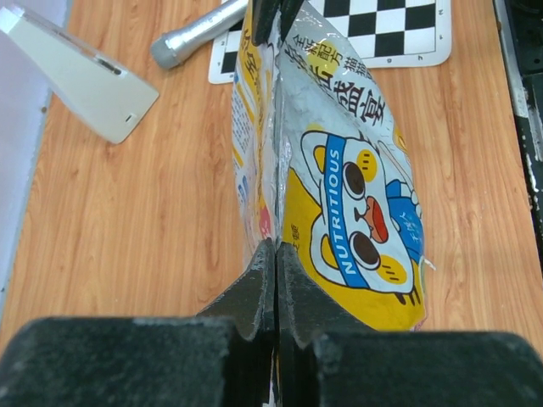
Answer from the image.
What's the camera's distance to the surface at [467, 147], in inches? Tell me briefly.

The distance from the camera to the surface at [467, 147] is 16.1 in.

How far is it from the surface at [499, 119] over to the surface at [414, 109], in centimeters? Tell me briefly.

As the crow flies, the surface at [499, 119] to the surface at [414, 109] is 9.3 cm.

